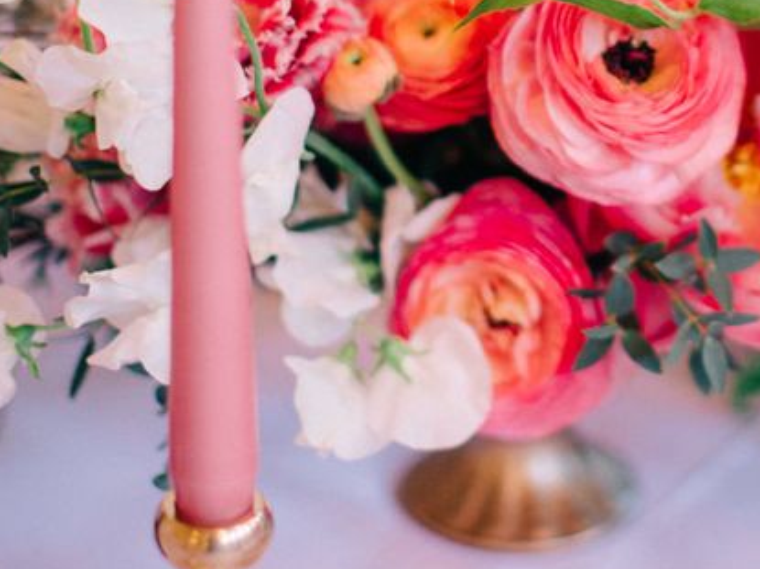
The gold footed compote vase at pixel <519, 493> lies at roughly 75 cm from the camera.
